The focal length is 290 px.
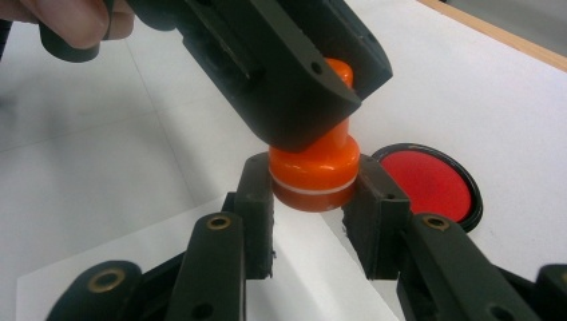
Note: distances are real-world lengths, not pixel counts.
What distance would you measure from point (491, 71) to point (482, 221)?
196mm

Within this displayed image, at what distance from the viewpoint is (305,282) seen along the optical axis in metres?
0.142

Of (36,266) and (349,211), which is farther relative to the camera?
(36,266)

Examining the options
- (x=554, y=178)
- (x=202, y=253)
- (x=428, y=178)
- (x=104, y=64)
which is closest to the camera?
(x=202, y=253)

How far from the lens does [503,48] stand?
1.071 ft

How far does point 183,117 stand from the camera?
0.715ft

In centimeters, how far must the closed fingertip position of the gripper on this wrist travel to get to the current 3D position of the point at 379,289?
7.5

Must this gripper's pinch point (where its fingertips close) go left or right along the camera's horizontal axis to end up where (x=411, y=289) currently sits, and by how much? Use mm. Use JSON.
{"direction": "right", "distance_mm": 22}

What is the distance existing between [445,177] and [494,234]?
0.041 metres

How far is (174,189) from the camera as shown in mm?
175

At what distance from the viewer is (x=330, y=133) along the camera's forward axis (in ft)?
0.243

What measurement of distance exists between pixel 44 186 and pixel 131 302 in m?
0.163

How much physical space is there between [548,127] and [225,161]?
0.260m

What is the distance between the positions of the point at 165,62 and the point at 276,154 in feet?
0.759

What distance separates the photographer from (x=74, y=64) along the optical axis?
0.253 m

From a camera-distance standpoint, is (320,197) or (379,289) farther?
(379,289)

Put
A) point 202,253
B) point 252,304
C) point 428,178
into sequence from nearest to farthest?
point 202,253 < point 252,304 < point 428,178

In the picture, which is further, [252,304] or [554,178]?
[554,178]

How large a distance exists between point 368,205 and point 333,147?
18mm

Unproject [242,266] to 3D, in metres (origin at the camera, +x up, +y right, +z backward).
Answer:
(-0.021, -0.008, -0.056)

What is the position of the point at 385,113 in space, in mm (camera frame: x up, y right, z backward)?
(38, 84, -237)

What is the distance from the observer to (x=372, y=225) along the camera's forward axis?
0.075 m

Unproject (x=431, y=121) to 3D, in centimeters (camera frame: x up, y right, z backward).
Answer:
(3.1, 11.9, -23.3)

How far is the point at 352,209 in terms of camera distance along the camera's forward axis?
90 millimetres

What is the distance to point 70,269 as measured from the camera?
140 millimetres

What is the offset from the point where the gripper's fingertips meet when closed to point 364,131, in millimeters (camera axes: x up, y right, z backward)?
(28, 53, -107)

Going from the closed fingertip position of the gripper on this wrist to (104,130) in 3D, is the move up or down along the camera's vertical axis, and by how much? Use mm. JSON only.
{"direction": "up", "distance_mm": 27}
